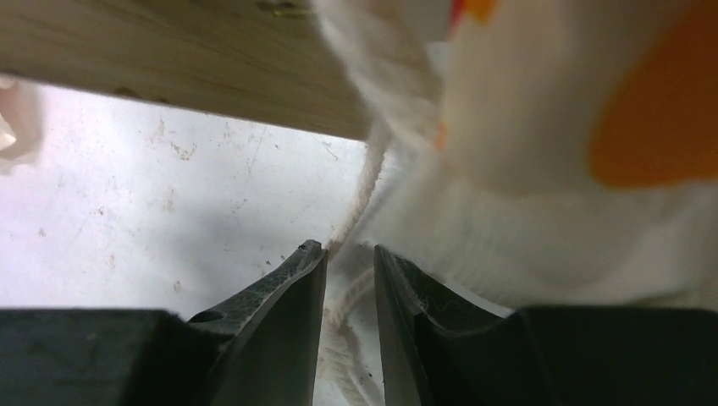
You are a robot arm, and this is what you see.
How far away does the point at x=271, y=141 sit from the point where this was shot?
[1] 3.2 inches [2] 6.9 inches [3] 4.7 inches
[2] 6.9 inches
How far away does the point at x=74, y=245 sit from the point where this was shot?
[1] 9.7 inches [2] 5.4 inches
[1] 9.7 inches
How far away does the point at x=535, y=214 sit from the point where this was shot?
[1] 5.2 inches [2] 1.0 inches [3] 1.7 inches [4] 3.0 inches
[1] 5.2 inches
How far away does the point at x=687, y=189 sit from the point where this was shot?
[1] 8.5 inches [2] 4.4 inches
[2] 4.4 inches
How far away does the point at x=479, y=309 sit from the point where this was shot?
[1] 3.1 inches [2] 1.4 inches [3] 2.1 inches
[1] 3.1 inches
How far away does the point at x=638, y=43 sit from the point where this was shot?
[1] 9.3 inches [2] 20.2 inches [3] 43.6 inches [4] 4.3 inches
[4] 4.3 inches
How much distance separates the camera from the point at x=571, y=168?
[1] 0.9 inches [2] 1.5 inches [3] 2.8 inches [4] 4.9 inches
[4] 4.9 inches
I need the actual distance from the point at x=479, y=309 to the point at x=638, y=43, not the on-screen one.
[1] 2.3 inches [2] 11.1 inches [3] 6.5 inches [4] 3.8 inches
[4] 3.8 inches
